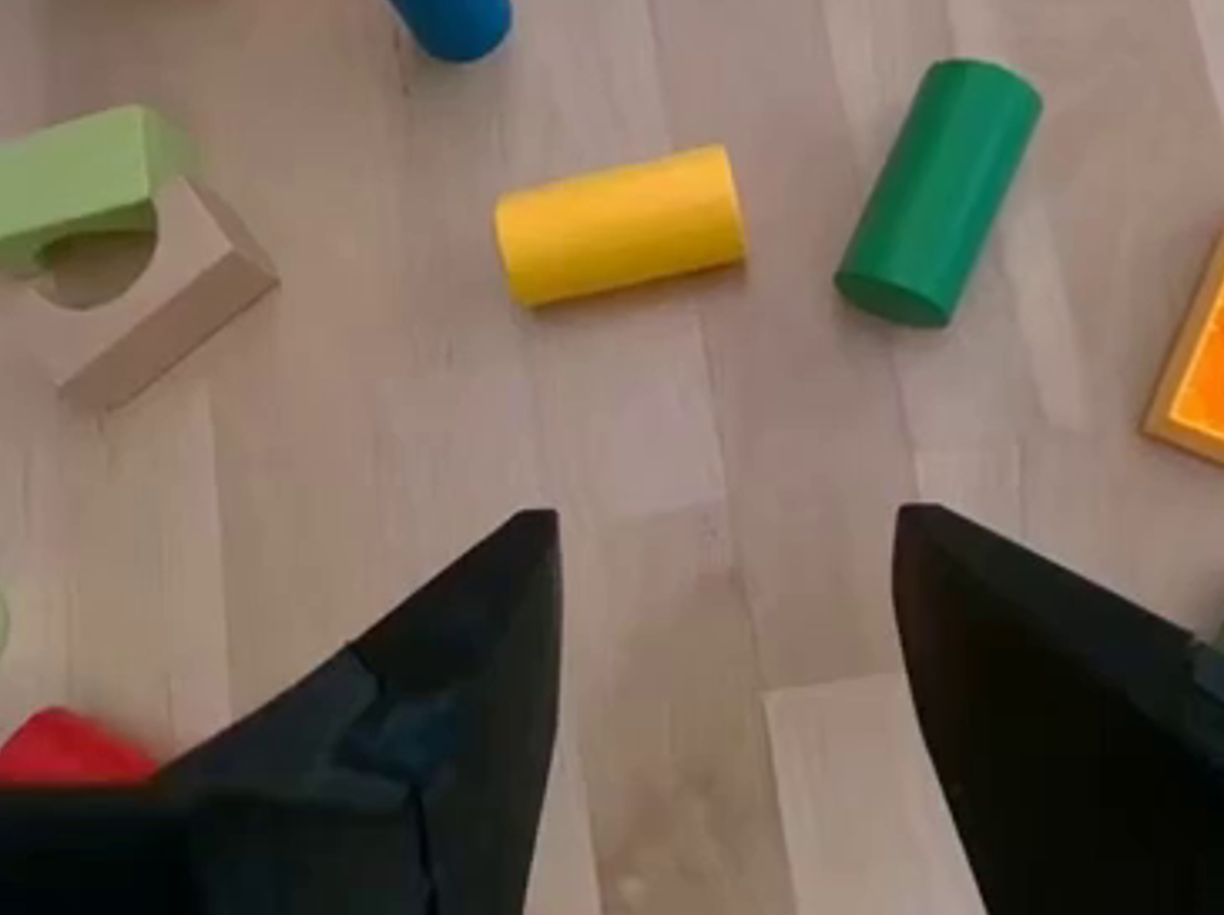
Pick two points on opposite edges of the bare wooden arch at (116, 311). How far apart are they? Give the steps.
Physical span ~ 6.4 cm
Edge pixels: (45, 364), (240, 221)
Span in the image = sqrt((240 - 45)**2 + (364 - 221)**2) = 242 px
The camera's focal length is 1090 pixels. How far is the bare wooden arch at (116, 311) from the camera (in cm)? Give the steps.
Distance = focal length * physical span / span in the image = 1090 * 6.4 / 242 = 28.8 cm
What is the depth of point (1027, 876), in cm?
7.9
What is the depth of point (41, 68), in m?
0.34
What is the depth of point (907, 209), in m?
0.26
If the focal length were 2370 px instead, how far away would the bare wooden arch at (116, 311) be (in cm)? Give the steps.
Distance = focal length * physical span / span in the image = 2370 * 6.4 / 242 = 62.7 cm
